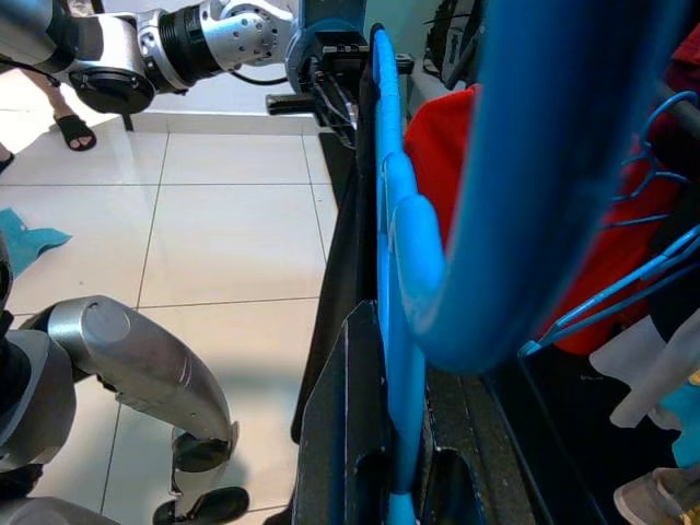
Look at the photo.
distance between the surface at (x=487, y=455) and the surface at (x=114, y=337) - 507 millimetres
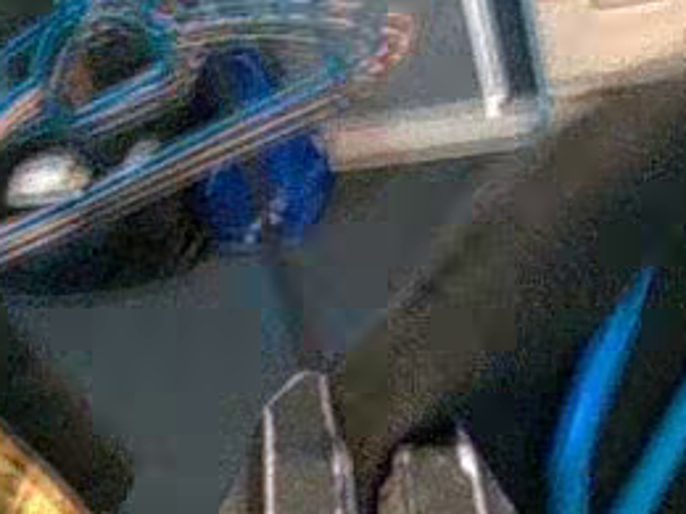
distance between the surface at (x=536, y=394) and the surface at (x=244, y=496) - 35 millimetres
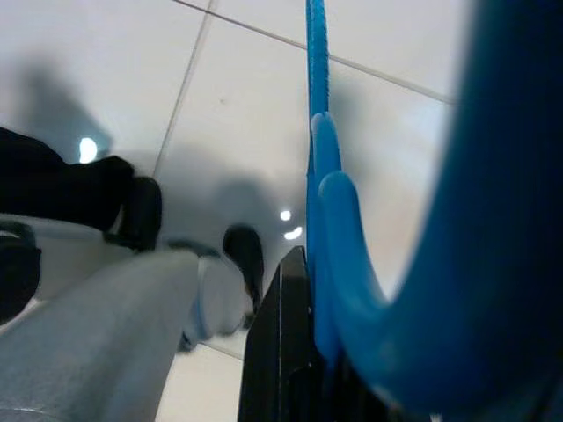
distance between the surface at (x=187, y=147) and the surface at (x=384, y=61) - 359 millimetres
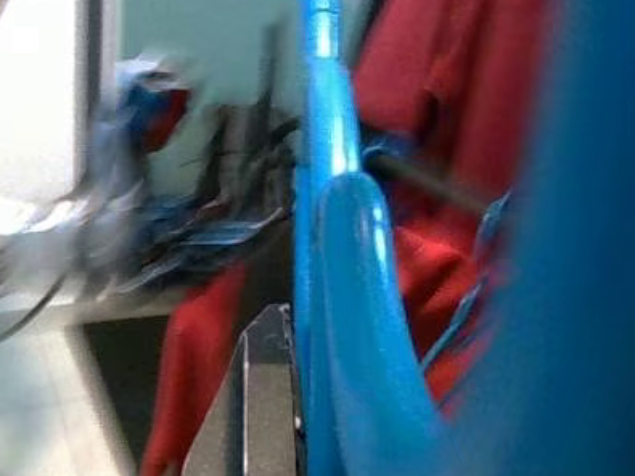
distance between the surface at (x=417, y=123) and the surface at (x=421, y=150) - 28 millimetres
